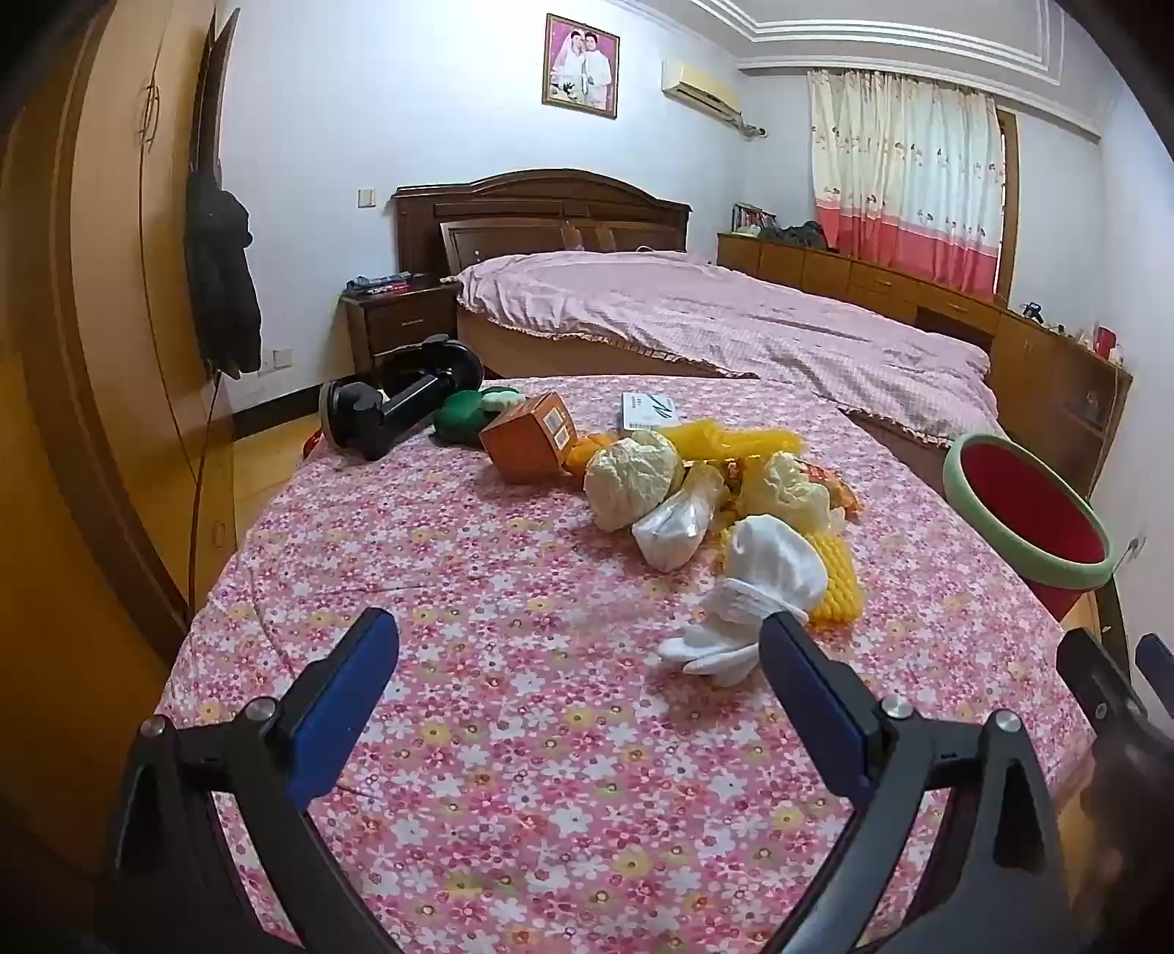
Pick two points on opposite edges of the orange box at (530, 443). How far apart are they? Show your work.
Real span: about 6.4 cm
Edge pixels: (494, 463), (573, 421)
Span in the image = sqrt((573 - 494)^2 + (463 - 421)^2) = 89 px
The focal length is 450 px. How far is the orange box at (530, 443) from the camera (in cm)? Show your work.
Distance = focal length * real span / span in the image = 450 * 6.4 / 89 = 32.4 cm
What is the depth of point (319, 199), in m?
1.404
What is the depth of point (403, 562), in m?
0.249
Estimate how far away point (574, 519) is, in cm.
28.7
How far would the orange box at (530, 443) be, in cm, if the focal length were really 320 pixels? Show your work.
Distance = focal length * real span / span in the image = 320 * 6.4 / 89 = 23.0 cm
